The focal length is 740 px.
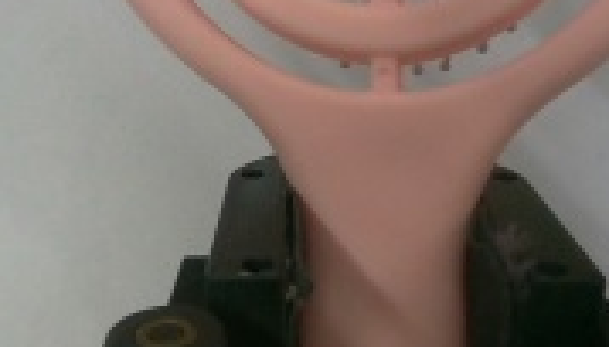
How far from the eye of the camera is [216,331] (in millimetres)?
72

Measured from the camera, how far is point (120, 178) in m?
0.169

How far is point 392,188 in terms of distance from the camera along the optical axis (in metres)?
0.085

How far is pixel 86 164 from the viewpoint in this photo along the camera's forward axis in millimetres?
170

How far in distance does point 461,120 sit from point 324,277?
0.024 metres

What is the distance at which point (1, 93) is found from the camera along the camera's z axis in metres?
0.175

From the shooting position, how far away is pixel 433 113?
83mm

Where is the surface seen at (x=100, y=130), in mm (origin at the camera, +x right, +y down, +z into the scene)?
(-48, -10, 172)

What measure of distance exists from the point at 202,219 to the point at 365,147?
8.9cm

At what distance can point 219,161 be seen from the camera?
0.170 metres

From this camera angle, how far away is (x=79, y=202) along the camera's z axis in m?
0.168

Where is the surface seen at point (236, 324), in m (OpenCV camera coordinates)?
(-0.007, 0.015, 0.075)

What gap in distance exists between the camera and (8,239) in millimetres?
165

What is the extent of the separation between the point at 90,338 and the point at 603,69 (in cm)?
13.4

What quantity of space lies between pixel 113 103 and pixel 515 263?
0.398 ft

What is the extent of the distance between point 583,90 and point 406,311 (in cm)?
11.1

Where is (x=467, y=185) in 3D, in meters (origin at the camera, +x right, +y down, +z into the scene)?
(0.019, 0.001, 0.086)
